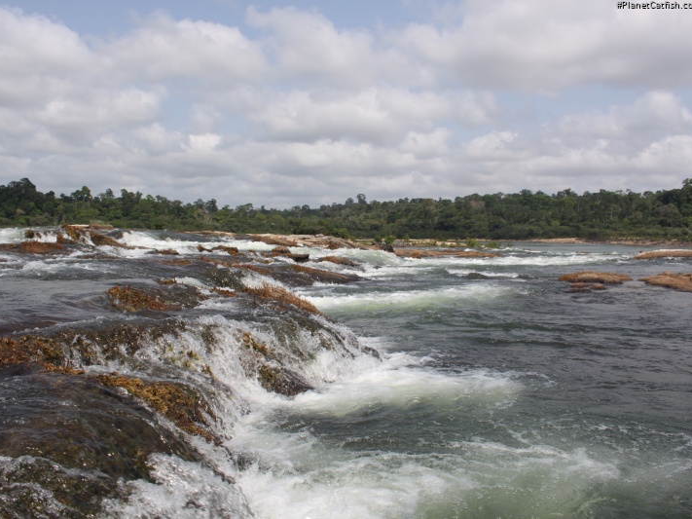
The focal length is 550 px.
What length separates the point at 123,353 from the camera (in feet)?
27.3

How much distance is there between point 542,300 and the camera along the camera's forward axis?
2148cm

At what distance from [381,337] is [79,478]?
33.8 feet

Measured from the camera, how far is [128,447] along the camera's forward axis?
5392 mm

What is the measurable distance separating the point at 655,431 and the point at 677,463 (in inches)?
41.6

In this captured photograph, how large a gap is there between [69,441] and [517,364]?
9.08 meters

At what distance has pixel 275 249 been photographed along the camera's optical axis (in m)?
36.9

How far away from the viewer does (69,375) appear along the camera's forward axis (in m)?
6.82

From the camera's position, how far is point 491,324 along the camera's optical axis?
16.2 m

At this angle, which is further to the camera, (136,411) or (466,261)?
(466,261)

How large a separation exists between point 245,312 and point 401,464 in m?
6.42

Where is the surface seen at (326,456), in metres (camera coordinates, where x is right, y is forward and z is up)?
(-0.24, 6.94, -2.48)

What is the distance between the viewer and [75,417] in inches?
216

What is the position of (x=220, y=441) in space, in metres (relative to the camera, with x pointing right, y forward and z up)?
(-1.58, 6.98, -2.30)

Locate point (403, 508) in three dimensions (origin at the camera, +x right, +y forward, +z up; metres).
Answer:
(0.60, 5.74, -2.60)

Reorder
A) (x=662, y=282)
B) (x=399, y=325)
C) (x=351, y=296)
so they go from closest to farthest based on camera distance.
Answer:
(x=399, y=325)
(x=351, y=296)
(x=662, y=282)

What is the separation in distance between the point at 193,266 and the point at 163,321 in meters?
11.2

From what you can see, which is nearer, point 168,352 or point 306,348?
point 168,352

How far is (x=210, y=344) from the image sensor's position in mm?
9461

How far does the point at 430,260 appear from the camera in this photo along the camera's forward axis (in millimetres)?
48186

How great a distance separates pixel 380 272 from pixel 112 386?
28092 mm

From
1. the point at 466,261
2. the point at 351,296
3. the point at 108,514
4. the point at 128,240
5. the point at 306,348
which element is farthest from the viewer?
the point at 466,261
